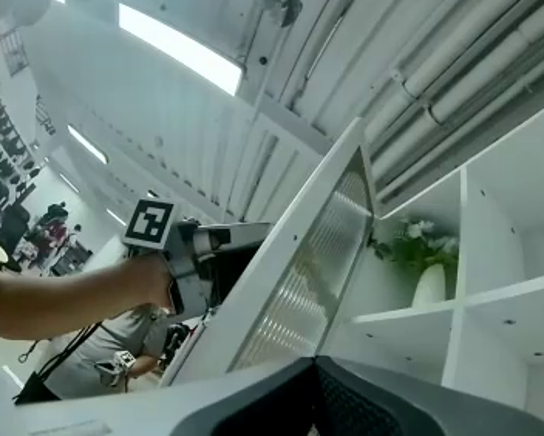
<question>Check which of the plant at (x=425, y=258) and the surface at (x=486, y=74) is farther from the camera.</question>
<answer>The surface at (x=486, y=74).</answer>
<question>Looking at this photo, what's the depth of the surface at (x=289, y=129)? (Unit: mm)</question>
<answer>Roughly 1567 millimetres.</answer>
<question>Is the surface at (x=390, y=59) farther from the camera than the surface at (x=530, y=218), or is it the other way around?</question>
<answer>The surface at (x=390, y=59).</answer>
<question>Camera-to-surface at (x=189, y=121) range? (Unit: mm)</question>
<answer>Roughly 2335 millimetres.</answer>
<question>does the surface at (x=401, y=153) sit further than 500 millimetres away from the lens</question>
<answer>Yes.</answer>
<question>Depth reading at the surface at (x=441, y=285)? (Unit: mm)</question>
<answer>Roughly 410 millimetres.</answer>
